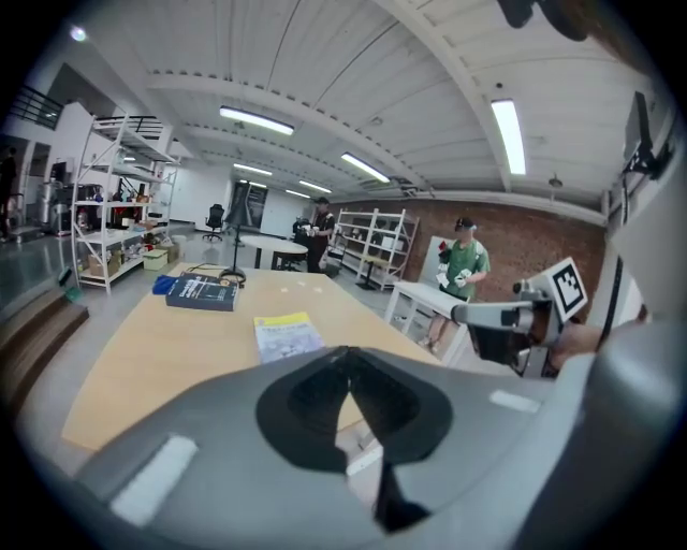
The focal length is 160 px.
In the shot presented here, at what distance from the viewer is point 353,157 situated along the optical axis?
2604 mm

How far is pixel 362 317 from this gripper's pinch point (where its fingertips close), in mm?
653

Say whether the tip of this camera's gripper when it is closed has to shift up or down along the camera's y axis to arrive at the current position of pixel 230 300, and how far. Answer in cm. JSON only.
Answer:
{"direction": "down", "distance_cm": 5.9}

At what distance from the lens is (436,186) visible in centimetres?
346.8

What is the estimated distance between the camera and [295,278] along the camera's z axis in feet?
3.268

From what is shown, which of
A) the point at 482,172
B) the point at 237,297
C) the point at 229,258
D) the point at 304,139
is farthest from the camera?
the point at 229,258

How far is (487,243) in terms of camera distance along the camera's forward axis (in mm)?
2461

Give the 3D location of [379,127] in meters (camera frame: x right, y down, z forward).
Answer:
(0.529, -2.184, 1.997)

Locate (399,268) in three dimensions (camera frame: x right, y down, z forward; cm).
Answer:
(138.1, -1.8, 395.8)

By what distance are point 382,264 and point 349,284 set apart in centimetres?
90.6

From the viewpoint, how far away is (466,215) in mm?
2830

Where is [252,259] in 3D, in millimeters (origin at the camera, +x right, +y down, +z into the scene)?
(-2393, -241, 3859)

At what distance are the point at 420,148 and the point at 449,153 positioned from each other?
0.494 m

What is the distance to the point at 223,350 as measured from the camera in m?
0.335

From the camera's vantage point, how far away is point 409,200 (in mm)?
4072

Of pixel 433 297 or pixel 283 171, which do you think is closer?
pixel 433 297

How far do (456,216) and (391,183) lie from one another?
6.029ft

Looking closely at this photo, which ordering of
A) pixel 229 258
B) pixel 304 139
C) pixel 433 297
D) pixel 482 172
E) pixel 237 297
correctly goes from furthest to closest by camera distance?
pixel 229 258 → pixel 304 139 → pixel 482 172 → pixel 433 297 → pixel 237 297

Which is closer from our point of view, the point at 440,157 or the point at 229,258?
the point at 440,157

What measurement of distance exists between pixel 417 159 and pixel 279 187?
4553mm

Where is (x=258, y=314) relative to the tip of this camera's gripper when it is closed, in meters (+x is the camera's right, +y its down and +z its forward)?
(-0.327, 0.114, 0.430)

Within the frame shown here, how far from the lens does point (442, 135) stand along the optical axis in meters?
1.718

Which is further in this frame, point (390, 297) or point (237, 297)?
point (390, 297)

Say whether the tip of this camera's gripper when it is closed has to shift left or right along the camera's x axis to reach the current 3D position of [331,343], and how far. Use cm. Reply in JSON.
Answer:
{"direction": "left", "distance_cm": 5.4}

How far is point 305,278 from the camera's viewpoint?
105.6 cm

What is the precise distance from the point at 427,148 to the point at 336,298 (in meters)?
2.912

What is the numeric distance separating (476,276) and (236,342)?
6.773 ft
